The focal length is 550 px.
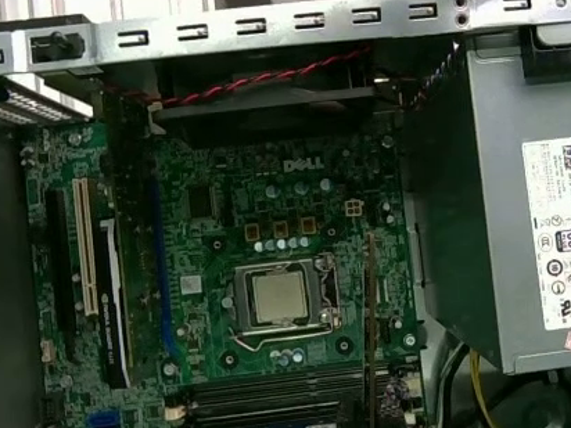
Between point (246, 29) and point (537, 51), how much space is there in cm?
11.4

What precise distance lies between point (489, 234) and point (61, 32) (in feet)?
0.601

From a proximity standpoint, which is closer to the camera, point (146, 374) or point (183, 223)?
point (146, 374)

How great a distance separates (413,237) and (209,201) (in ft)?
0.451

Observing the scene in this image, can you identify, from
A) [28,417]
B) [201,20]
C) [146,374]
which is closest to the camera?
[201,20]

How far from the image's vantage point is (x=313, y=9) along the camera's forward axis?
20.6cm

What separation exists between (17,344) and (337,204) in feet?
0.702

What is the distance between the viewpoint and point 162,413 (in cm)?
36.3

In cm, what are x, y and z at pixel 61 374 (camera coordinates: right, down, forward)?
(-14.3, 10.3, 36.6)

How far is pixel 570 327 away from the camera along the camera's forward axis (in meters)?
0.215

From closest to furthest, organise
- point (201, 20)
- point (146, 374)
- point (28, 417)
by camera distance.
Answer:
1. point (201, 20)
2. point (146, 374)
3. point (28, 417)

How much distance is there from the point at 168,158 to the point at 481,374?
256mm

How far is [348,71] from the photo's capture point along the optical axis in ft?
0.727

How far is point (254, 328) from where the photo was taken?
1.177 ft

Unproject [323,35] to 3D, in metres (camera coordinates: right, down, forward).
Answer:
(0.015, -0.068, 0.207)

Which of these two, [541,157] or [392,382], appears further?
[392,382]

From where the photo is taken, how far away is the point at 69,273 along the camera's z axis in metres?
0.362

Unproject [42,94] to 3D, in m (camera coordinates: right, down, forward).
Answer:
(-0.127, -0.063, 0.298)

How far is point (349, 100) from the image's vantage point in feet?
0.739

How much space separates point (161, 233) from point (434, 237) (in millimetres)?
174

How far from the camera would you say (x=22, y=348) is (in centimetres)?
35.1

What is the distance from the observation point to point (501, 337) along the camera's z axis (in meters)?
0.216

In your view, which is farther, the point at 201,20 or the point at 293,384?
the point at 293,384
